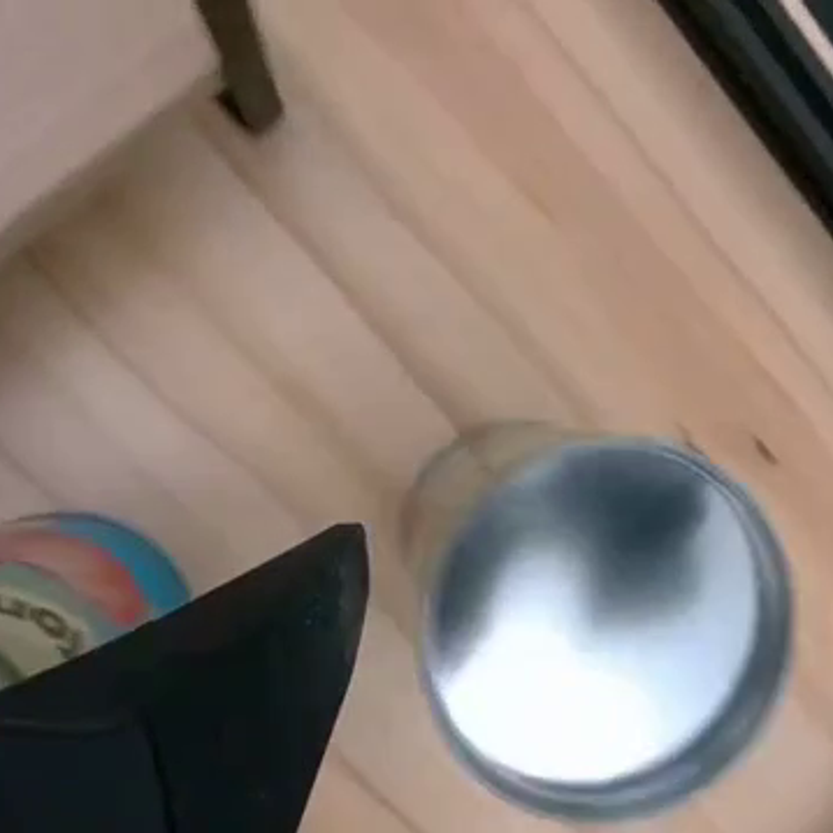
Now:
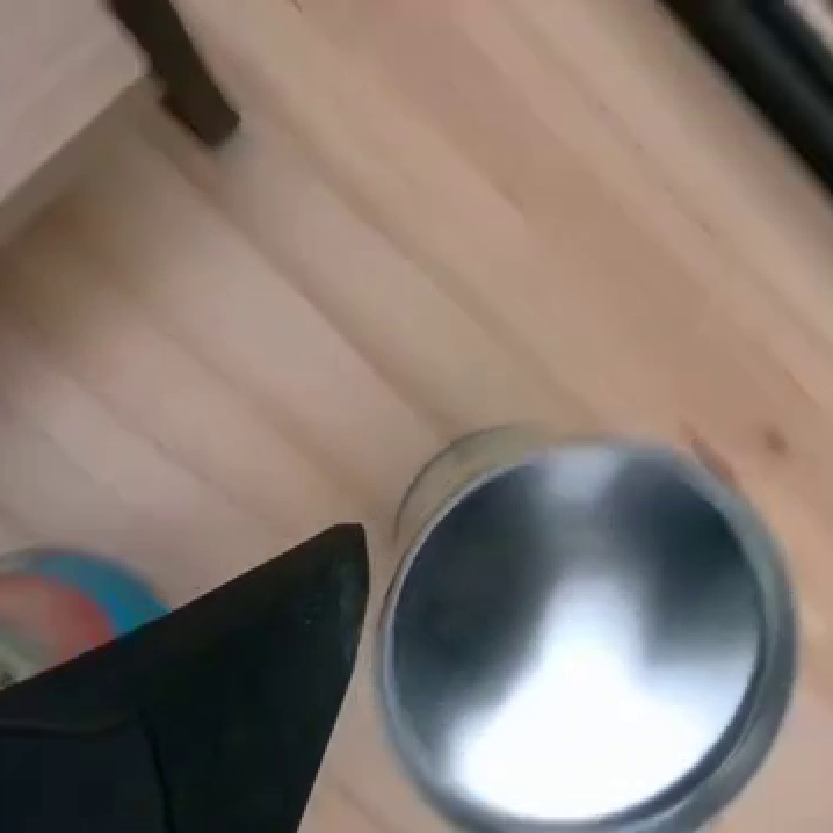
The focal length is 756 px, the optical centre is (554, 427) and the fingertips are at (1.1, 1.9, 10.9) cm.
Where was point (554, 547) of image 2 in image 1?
[573, 534]
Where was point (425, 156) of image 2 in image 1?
[453, 155]
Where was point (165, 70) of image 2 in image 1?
[232, 64]
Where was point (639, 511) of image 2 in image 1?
[653, 506]
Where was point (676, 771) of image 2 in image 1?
[674, 739]
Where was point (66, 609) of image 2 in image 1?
[97, 569]
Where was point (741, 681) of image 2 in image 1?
[735, 662]
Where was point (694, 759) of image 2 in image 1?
[690, 730]
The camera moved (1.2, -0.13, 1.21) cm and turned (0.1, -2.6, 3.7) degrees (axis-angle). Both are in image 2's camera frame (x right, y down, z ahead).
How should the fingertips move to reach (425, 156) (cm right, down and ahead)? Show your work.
In image 1: (453, 155)
Lens distortion: small
Without the rotation = (453, 155) rotated by (-0.1, 2.6, -3.7) degrees = (471, 164)
Disparity in x = 471 − 425 = 46 px
Pixels from centre = 471 − 554 = -83 px
Depth = (focal length × move right − pixels from centre × move ahead) / disparity = (756 × 1.2 − (-83) × 1.21) / 46 = (907.2 − (-100.43)) / 46 = 1007.63 / 46 = 21.9 cm
Right of the camera = (x − centre x) × depth / focal length = (425 − 554) × 21.9 / 756 = -3.7 cm
Down from the camera = (y − centre y) × depth / focal length = (156 − 427) × 21.9 / 756 = -7.9 cm
Offset = (right, down, depth) − fingertips = (-3.7, -7.9, 21.9) − (1.1, 1.9, 10.9) = (-4.8, -9.8, 11.0) cm
Would closing now pinch that exact spot? no
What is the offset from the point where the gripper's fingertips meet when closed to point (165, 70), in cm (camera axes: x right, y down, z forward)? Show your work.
In image 1: (232, 64)
Lens distortion: small
Without the rotation = (232, 64) rotated by (-0.1, 2.6, -3.7) degrees = (250, 92)
Disparity in x = 250 − 165 = 85 px
Pixels from centre = 250 − 554 = -304 px
Depth = (focal length × move right − pixels from centre × move ahead) / disparity = (756 × 1.2 − (-304) × 1.21) / 85 = (907.2 − (-367.84)) / 85 = 1275.04 / 85 = 15.0 cm
Right of the camera = (x − centre x) × depth / focal length = (165 − 554) × 15.0 / 756 = -7.7 cm
Down from the camera = (y − centre y) × depth / focal length = (70 − 427) × 15.0 / 756 = -7.1 cm
Offset = (right, down, depth) − fingertips = (-7.7, -7.1, 15.0) − (1.1, 1.9, 10.9) = (-8.8, -9.0, 4.1) cm
Would closing now pinch that exact spot? no
